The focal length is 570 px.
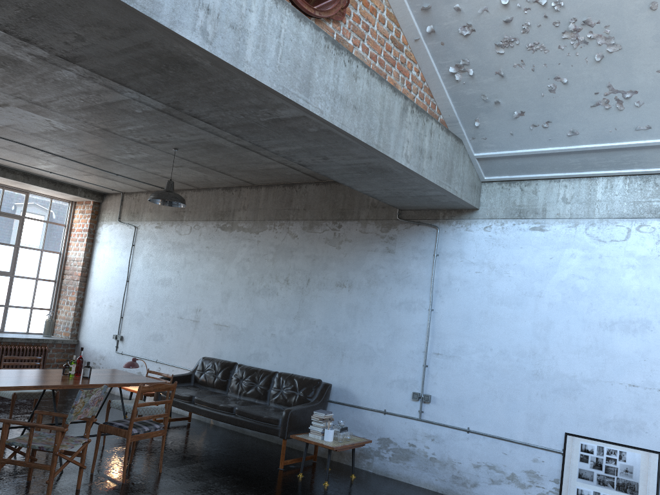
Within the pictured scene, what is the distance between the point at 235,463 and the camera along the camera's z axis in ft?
22.9

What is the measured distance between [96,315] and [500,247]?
8264 mm

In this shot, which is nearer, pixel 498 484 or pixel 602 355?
pixel 602 355

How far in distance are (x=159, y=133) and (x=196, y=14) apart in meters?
3.90

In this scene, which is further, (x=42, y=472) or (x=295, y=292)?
(x=295, y=292)

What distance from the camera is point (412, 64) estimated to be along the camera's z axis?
19.1ft

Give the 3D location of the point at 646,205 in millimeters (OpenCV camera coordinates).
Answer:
(3306, -435, 5977)

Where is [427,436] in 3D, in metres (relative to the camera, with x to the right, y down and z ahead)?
(1.18, 2.30, 6.96)

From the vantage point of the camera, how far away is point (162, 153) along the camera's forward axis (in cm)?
804

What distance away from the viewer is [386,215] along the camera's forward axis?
25.7ft

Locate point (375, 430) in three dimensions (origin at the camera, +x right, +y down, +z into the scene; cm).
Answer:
(59, 236, 739)

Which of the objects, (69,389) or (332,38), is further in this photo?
(69,389)

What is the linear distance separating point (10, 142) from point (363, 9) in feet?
20.1

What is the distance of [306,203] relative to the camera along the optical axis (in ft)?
28.6

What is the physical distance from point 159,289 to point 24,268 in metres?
3.32

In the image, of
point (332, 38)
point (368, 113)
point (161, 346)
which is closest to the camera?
point (332, 38)

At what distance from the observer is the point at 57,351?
1138cm

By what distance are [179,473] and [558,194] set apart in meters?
5.28

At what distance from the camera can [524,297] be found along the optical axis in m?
6.56

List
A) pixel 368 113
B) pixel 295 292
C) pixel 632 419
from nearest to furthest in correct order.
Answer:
1. pixel 368 113
2. pixel 632 419
3. pixel 295 292

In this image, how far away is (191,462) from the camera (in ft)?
22.3

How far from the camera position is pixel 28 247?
38.1ft

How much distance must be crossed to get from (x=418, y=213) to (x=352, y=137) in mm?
2909
